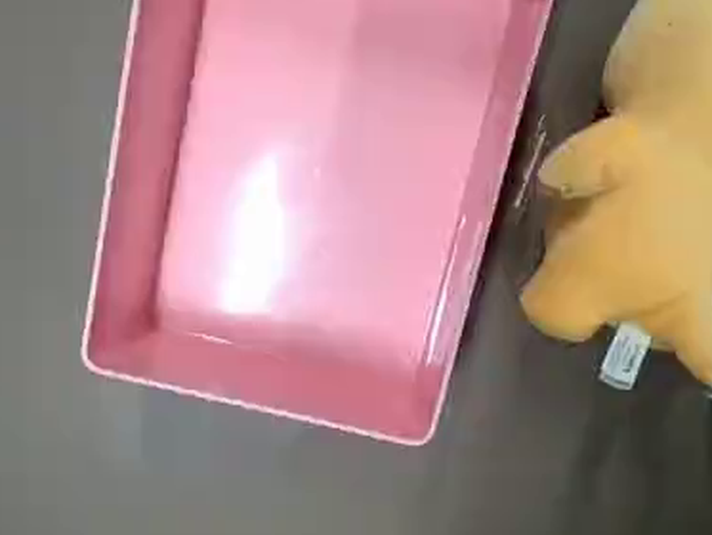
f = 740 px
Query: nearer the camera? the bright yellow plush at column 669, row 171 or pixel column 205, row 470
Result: the bright yellow plush at column 669, row 171
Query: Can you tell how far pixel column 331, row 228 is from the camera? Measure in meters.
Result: 0.569 m
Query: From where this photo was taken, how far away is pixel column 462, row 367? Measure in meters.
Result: 0.582 m
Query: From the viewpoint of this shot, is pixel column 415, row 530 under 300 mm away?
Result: no
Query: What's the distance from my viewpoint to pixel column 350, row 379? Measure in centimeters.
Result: 57.1 cm
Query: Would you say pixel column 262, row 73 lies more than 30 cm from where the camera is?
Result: yes
